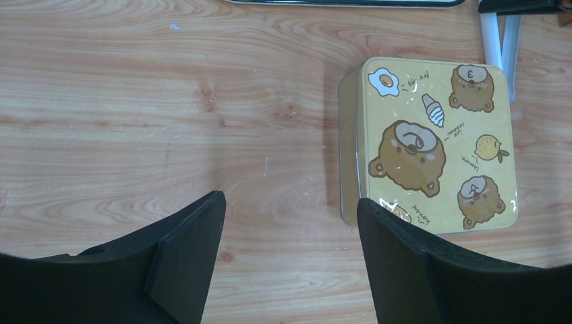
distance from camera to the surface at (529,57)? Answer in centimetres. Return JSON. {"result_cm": 42.1}
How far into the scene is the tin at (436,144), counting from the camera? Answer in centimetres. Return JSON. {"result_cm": 30.3}
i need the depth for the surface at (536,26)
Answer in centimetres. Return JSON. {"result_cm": 42.6}
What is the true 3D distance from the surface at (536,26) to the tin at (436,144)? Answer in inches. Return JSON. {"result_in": 12.1}
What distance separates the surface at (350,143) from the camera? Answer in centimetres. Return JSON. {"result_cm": 30.6}
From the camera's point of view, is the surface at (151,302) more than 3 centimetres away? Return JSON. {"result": true}
